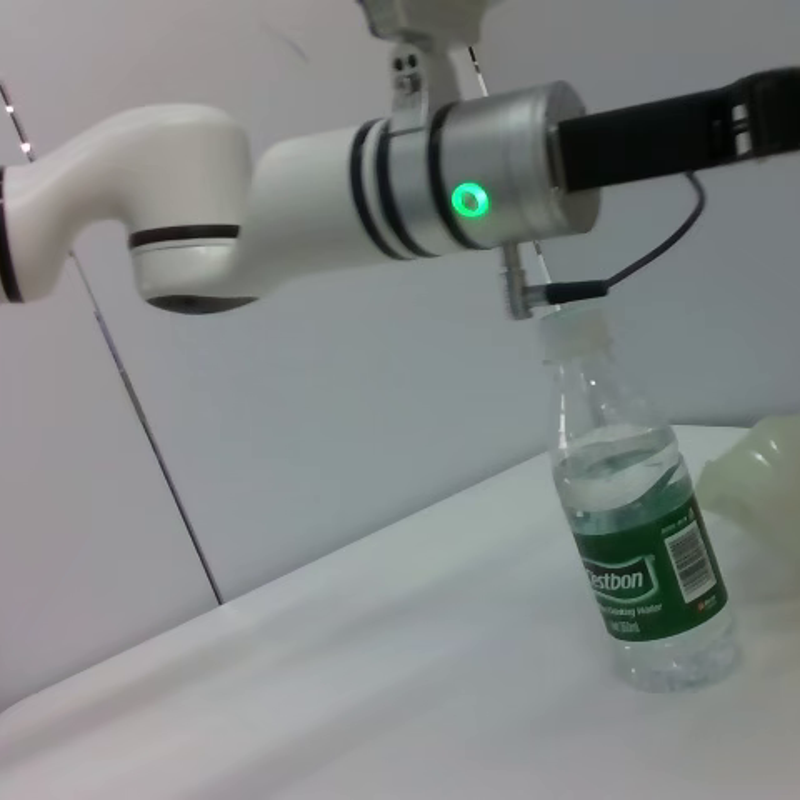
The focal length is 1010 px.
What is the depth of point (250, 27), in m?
0.865
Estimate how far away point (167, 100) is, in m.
0.836
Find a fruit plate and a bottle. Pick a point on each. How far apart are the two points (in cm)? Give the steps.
Fruit plate: pixel (775, 484), depth: about 57.8 cm
Bottle: pixel (624, 482), depth: about 44.2 cm
Gap across the image: about 10.0 cm
Depth gap = 57.8 - 44.2 = 13.6 cm
Total distance = sqrt(gap across the image^2 + depth gap^2) = sqrt(10.0^2 + 13.6^2) = 16.9 cm
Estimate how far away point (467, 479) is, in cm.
97.8
